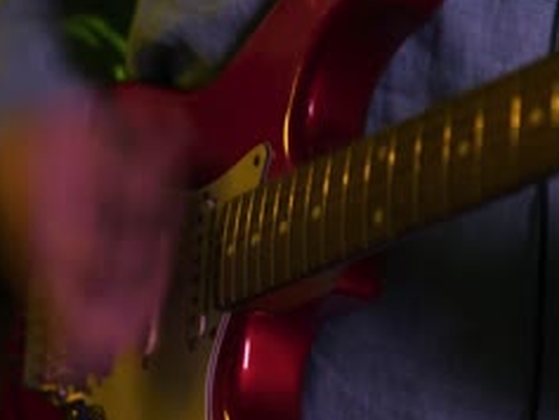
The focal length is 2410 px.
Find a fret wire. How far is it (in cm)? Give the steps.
Location: (260, 239)
Edges: (258, 293), (265, 182)
Size in the image = √((265 − 258)² + (293 − 182)²) = 111 px
True size ≈ 6.3 cm
Distance = focal length × true size / size in the image = 2410 × 6.3 / 111 = 136.8 cm
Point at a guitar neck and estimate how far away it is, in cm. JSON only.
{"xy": [449, 159], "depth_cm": 120.1}
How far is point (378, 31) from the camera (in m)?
1.35
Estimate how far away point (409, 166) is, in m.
1.24
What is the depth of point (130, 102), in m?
1.49
